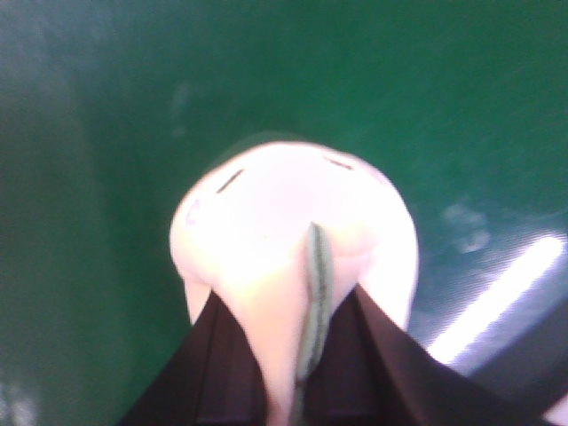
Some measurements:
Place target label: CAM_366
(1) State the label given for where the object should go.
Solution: CAM_366
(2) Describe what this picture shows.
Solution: A blurry close-up shows a pale, rounded object with a grey-green strip in front of it, dark shapes at the bottom edge, and a dark green background with a bright streak of light at the right.
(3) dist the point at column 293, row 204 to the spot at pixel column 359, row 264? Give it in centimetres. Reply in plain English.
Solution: The vector from the point at column 293, row 204 to the spot at pixel column 359, row 264 has a length of 2.0 centimetres.
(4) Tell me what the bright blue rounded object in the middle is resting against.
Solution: The rounded object in the middle is pale pinkish white, not bright blue, and it appears against a dark green surface.
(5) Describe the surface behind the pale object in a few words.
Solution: A dark green, slightly shiny surface.
